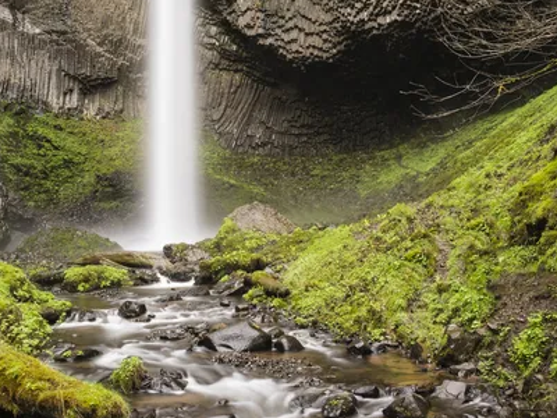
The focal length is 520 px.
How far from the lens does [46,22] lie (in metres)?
26.9

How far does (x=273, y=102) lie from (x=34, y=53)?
40.6ft

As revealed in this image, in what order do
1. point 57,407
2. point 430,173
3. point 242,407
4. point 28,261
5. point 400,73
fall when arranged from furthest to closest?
1. point 400,73
2. point 430,173
3. point 28,261
4. point 242,407
5. point 57,407

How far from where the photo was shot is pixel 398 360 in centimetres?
671

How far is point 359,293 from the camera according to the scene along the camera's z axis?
8596 mm

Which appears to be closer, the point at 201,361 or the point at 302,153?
the point at 201,361

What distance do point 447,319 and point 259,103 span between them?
78.1 feet

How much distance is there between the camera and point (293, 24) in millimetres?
26077

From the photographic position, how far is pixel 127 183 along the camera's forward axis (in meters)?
25.2

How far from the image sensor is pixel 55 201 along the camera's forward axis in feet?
77.0

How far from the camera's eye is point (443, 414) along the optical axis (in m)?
4.96

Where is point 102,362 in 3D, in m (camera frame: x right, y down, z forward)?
(-2.27, 1.99, 6.72)

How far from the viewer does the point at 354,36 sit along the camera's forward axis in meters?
24.6

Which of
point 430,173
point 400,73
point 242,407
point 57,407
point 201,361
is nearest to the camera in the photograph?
point 57,407

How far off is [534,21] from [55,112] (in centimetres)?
2502

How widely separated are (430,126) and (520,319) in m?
23.5

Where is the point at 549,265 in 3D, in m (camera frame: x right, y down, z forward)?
(3.24, 0.68, 6.22)

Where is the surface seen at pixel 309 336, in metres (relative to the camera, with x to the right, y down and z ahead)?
(0.49, 1.98, 8.07)

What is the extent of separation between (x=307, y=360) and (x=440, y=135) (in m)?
22.2

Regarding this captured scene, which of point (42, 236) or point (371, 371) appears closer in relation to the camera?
point (371, 371)

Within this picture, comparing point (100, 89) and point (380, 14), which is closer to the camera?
point (380, 14)

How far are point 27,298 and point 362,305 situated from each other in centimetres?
558

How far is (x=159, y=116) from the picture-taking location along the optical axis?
93.4ft
